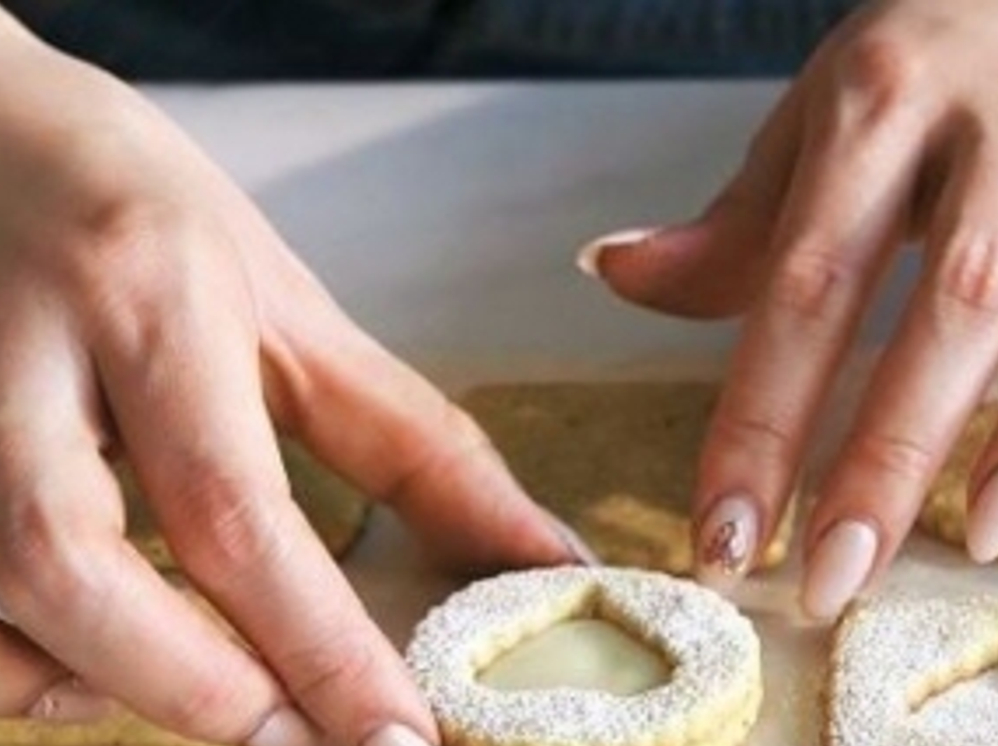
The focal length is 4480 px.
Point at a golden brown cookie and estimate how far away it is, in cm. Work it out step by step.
Location: (614, 464)
Opposite edges: (474, 390), (786, 555)
Size in pixels = √((786 − 474)² + (555 − 390)²) = 353 px
True size ≈ 6.5 cm
Distance from the camera = focal length × true size / size in pixels = 4480 × 6.5 / 353 = 82.5 cm
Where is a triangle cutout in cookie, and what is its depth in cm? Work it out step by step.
Location: (579, 653)
Opposite edges: (477, 670), (656, 649)
Size in pixels = √((656 − 477)² + (670 − 649)²) = 180 px
True size ≈ 3.0 cm
Distance from the camera = focal length × true size / size in pixels = 4480 × 3.0 / 180 = 74.7 cm
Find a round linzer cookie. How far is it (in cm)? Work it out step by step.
Location: (590, 719)
Opposite edges: (425, 691), (761, 688)
Size in pixels = √((761 − 425)² + (691 − 688)²) = 336 px
True size ≈ 5.5 cm
Distance from the camera = focal length × true size / size in pixels = 4480 × 5.5 / 336 = 73.3 cm
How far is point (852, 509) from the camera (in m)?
0.76
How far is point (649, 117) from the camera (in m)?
0.95
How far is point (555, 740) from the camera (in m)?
0.72
